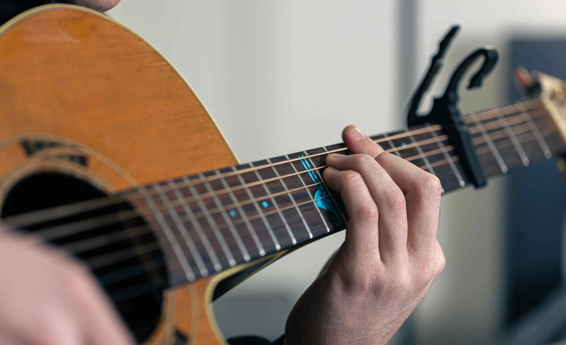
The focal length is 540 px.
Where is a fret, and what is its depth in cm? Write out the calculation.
Position in the image: (182, 230)
Opposite edges: (156, 183), (207, 275)
Span in the image = sqrt((207 - 156)**2 + (275 - 183)**2) = 105 px
True span ~ 5.6 cm
Depth = focal length * true span / span in the image = 540 * 5.6 / 105 = 28.8 cm
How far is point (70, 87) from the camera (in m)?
0.30
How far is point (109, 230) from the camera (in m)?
0.28
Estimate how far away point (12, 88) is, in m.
0.28
